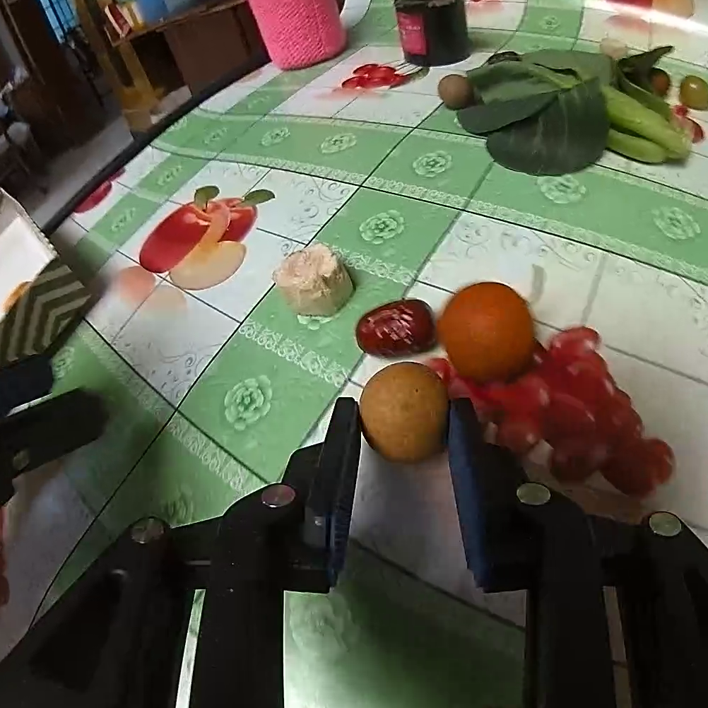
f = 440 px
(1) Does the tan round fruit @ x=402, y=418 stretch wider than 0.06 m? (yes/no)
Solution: no
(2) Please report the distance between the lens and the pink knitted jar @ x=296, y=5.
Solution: 31.1 cm
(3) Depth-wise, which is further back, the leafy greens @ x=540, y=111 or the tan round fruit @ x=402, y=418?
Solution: the leafy greens
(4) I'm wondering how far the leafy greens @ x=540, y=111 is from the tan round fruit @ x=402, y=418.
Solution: 17.2 cm
